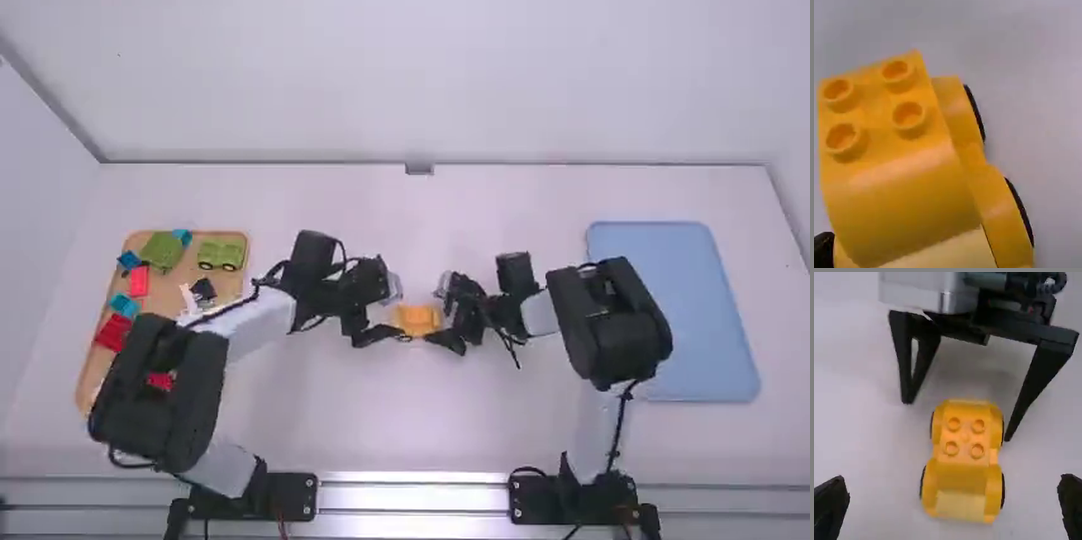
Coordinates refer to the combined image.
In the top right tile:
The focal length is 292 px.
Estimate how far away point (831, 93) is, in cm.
8.2
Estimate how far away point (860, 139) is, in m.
0.070
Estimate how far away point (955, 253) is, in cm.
7.6
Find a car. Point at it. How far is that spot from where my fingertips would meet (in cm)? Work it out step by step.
Where the fingertips would meet: at (978, 247), depth ≈ 9.5 cm
Car: at (909, 182), depth ≈ 6.9 cm
Forward = object depth - fingertip depth = 6.9 - 9.5 = -2.6 cm
Right of the fingertips ≈ -1.7 cm
Down from the fingertips ≈ -2.5 cm
Total distance = √(forward² + right² + down²) = √((-2.6)² + (-1.7)² + (-2.5)²) = 4.0 cm
